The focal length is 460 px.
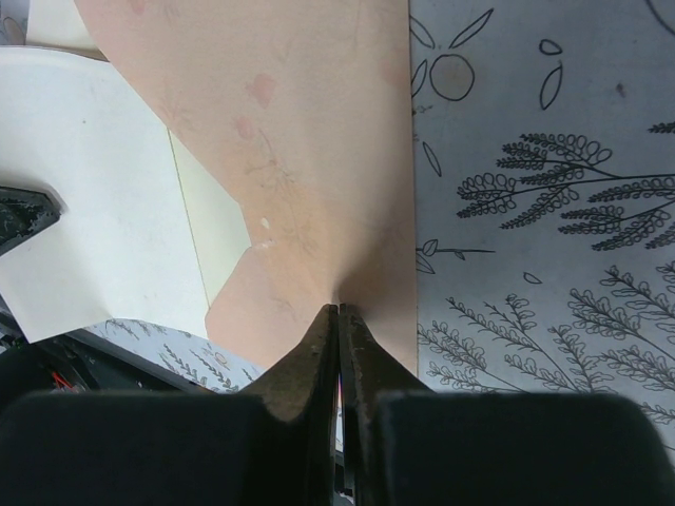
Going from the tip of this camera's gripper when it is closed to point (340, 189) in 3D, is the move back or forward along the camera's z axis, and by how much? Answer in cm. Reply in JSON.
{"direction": "back", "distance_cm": 2.8}

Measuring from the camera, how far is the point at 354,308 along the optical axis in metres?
0.142

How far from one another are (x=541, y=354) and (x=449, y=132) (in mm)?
62

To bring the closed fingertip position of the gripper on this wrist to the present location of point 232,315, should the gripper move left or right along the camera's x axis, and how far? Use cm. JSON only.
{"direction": "left", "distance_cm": 4.6}

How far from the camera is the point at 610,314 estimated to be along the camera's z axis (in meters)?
0.098

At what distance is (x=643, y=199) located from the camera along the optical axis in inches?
3.24

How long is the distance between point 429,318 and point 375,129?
57mm

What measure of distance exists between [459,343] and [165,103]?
0.371 feet

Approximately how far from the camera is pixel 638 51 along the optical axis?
7.1 centimetres

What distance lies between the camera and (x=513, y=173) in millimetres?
94

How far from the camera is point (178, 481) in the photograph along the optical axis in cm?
2.9

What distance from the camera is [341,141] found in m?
0.113

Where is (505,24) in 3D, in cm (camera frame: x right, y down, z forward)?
(3.0, -4.0, 8.0)

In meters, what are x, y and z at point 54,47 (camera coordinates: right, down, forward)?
(-0.095, -0.069, 0.153)

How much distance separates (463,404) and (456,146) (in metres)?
0.075

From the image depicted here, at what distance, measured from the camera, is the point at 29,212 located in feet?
0.585

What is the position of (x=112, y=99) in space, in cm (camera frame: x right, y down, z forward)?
(-7.5, -5.1, 15.2)

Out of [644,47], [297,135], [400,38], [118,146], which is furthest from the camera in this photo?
[118,146]

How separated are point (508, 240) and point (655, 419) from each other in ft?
0.185

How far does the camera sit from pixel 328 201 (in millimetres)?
126

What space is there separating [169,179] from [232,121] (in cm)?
4.6

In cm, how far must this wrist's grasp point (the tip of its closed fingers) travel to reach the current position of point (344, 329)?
3.1

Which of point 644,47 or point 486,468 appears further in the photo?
point 644,47

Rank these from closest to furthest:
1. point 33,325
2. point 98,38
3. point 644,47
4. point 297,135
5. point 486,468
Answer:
point 486,468 < point 644,47 < point 297,135 < point 98,38 < point 33,325

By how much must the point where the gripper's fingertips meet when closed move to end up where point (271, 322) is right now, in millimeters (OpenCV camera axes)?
(-27, 7, 32)

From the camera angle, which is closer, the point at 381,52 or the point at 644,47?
the point at 644,47

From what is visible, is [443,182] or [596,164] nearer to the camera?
[596,164]
